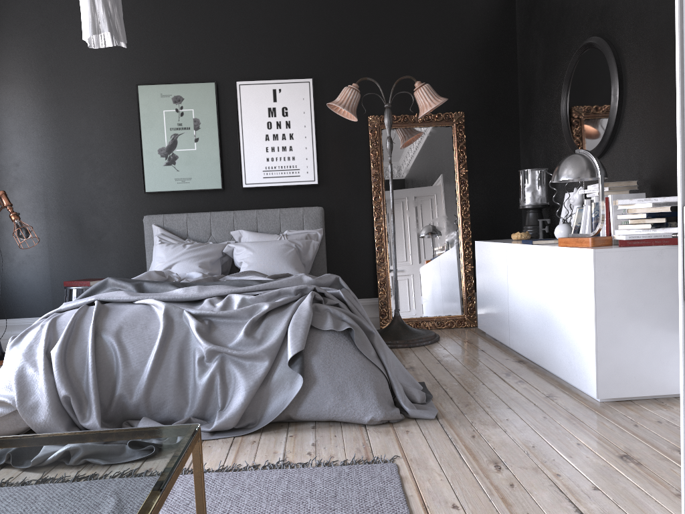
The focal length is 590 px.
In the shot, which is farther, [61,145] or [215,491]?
[61,145]

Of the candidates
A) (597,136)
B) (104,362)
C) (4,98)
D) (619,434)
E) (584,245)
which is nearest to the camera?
(619,434)

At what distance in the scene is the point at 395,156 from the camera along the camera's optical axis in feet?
19.8

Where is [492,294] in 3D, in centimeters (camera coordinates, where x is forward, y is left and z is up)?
(520, -131, -23)

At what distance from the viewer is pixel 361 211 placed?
611 cm

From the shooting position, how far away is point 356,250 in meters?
6.14

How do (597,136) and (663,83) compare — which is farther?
(597,136)

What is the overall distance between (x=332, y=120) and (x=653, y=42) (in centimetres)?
310

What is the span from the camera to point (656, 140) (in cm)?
373

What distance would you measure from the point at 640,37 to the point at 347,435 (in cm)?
314

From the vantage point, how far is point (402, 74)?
6042 mm

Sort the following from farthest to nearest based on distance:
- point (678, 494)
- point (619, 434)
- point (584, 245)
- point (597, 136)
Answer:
point (597, 136), point (584, 245), point (619, 434), point (678, 494)

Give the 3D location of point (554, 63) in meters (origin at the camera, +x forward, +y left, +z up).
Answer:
(5.19, -1.86, 1.79)

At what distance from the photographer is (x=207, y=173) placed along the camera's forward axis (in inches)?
235

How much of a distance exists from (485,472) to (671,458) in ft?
2.70

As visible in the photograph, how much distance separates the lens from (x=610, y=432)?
9.57ft

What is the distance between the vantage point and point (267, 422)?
318cm

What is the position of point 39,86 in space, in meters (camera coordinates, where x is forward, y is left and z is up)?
(5.88, 3.01, 1.80)

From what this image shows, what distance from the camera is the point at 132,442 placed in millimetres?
1479

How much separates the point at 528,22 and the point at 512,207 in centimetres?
180

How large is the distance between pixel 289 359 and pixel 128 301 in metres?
1.17

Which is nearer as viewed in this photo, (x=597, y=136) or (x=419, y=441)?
(x=419, y=441)

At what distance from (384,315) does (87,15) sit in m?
4.21
